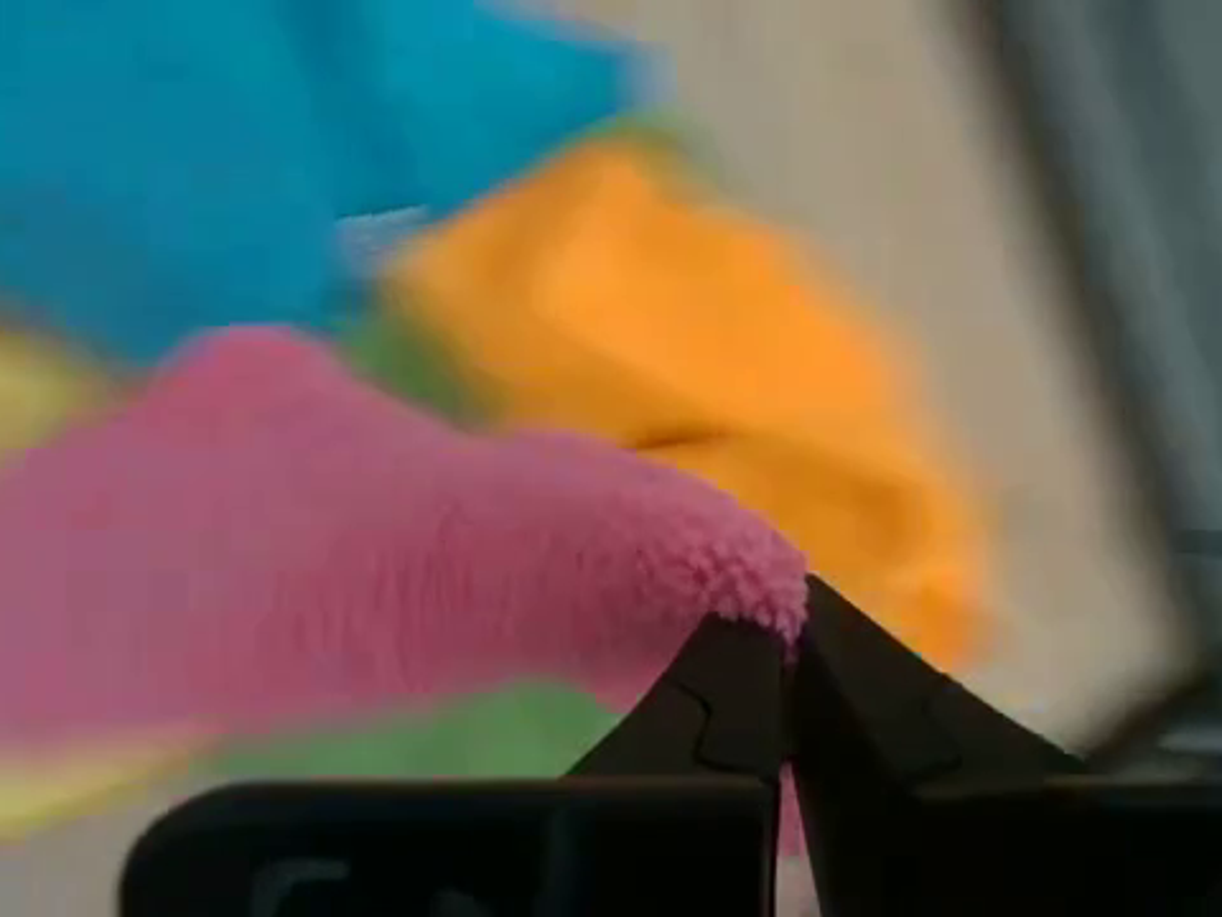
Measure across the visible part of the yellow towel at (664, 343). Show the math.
Physical size ≈ 23.6 cm
Opposite edges: (462, 214), (979, 545)
Apparent size = √((979 − 462)² + (545 − 214)²) = 614 px
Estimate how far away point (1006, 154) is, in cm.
38.5
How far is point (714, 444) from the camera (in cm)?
31.5
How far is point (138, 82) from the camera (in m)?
0.247
